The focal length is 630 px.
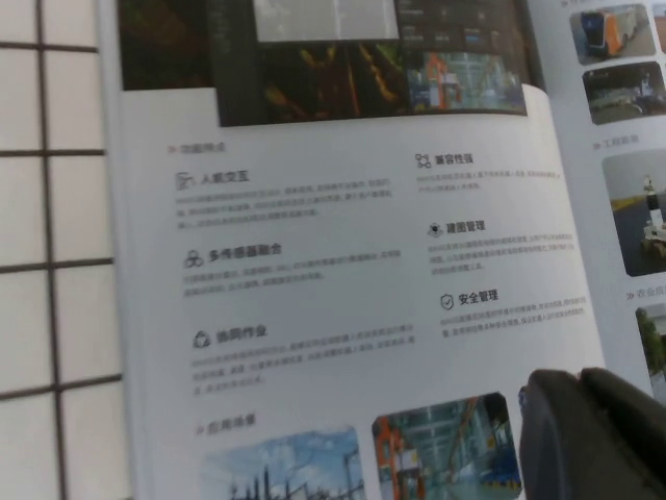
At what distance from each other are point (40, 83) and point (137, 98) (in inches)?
1.70

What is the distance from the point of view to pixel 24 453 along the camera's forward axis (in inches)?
8.73

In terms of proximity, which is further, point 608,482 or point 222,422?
point 222,422

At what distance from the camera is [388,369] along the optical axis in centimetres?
24.2

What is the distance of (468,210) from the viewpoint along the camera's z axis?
10.51 inches

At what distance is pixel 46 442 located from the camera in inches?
8.85

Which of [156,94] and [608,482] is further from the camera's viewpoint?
[156,94]

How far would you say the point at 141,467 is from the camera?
0.750ft

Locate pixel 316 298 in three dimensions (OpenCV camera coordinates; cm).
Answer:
(-0.5, 1.3, 24.1)

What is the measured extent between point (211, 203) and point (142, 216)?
0.084ft

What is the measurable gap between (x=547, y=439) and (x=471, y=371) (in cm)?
15.9

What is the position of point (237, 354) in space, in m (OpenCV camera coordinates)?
(-0.033, 0.033, 0.230)

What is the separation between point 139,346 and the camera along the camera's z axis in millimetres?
221

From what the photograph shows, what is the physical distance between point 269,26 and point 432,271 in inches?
4.72

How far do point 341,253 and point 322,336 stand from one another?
0.034m

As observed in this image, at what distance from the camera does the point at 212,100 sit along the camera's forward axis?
246mm

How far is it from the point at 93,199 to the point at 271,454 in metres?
0.119

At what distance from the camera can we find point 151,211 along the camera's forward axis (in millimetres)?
233

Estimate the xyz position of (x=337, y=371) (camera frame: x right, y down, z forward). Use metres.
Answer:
(0.003, 0.040, 0.237)

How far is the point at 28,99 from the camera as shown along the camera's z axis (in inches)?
9.78

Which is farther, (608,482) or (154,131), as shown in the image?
(154,131)
